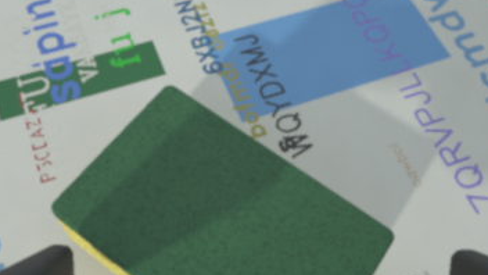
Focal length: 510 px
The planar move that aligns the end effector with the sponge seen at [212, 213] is 1.4 centimetres to the left and 1.3 centimetres up.
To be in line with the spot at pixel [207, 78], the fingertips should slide 1.8 centimetres to the left.
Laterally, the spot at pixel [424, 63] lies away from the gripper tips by 7.9 centimetres to the right.
